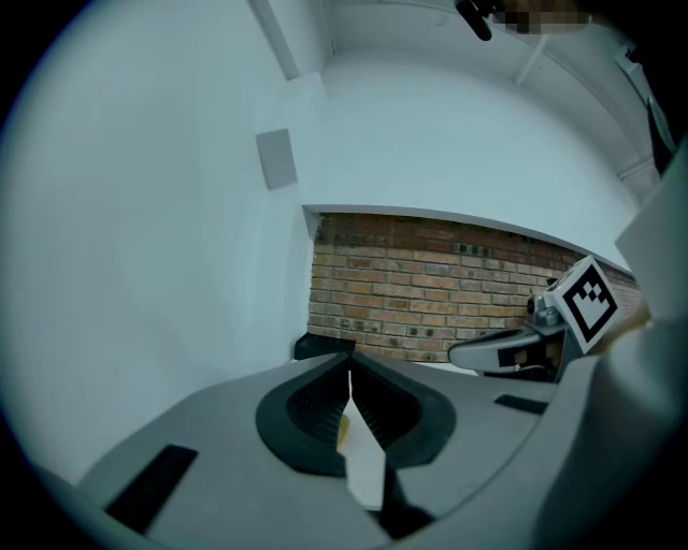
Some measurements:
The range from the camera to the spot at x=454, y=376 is 6.4 cm.
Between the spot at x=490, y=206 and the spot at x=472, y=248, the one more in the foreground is the spot at x=490, y=206.
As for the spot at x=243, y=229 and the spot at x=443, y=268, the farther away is the spot at x=443, y=268.
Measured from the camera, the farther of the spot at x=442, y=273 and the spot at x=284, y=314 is the spot at x=442, y=273.
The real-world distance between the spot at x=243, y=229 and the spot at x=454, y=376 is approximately 65.5 cm.
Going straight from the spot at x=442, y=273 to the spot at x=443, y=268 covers 2.6 cm.
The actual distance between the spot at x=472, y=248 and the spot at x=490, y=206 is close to 21.7 cm.
